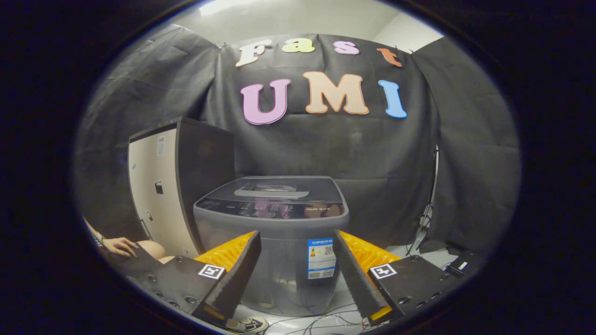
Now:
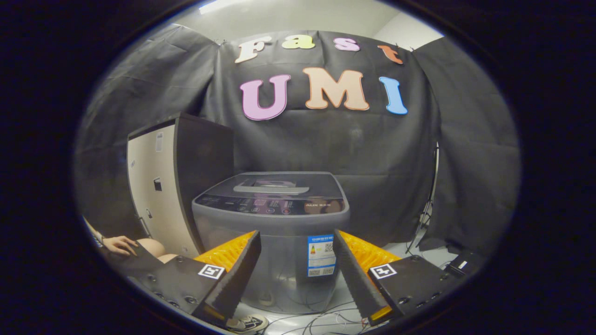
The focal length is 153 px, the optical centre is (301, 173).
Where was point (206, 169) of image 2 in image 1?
[208, 172]
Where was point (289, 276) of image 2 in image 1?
[289, 279]
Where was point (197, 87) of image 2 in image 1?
[198, 91]
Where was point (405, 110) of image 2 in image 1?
[404, 114]
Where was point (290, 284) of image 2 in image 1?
[290, 286]
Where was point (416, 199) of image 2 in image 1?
[415, 202]
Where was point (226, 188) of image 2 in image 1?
[227, 192]
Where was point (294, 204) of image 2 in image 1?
[294, 208]
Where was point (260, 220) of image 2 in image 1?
[261, 224]
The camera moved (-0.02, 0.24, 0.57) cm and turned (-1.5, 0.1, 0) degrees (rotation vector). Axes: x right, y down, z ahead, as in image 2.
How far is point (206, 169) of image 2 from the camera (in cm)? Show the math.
In image 1: (208, 172)
Lens distortion: too large to triangulate
Depth by eye ~ 38.6 cm
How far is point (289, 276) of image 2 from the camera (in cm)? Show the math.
In image 1: (289, 279)
Lens distortion: too large to triangulate
Depth by eye ~ 27.9 cm
